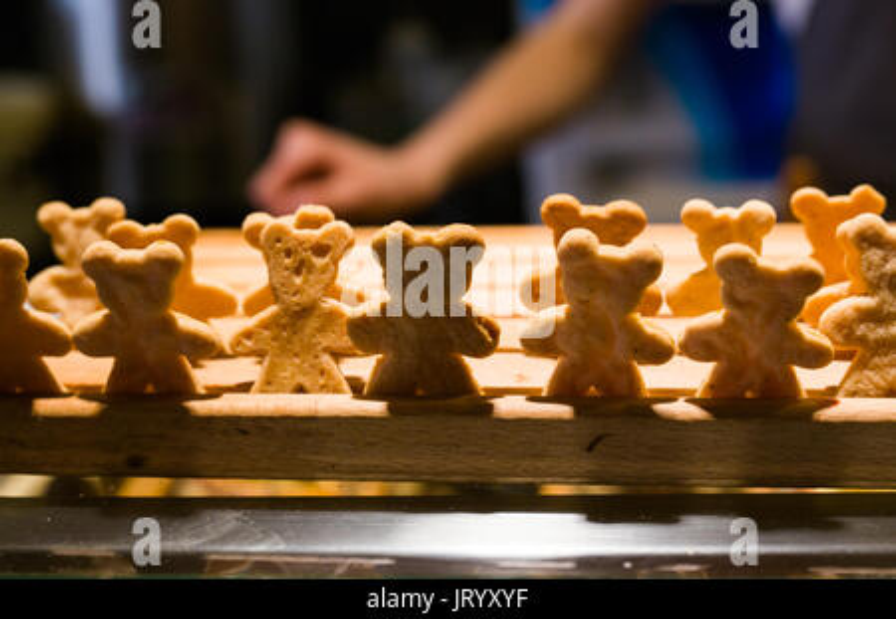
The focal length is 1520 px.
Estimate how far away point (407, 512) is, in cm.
58.6
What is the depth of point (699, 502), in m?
0.59
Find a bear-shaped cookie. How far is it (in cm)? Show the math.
Position in the image: (425, 313)
Endpoints: (419, 395), (431, 233)
Span in the image = √((431 - 419)² + (395 - 233)²) = 162 px
Actual span ≈ 6.5 cm
Depth = focal length · actual span / span in the image = 1520 · 6.5 / 162 = 61.0 cm
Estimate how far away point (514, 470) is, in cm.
60.4
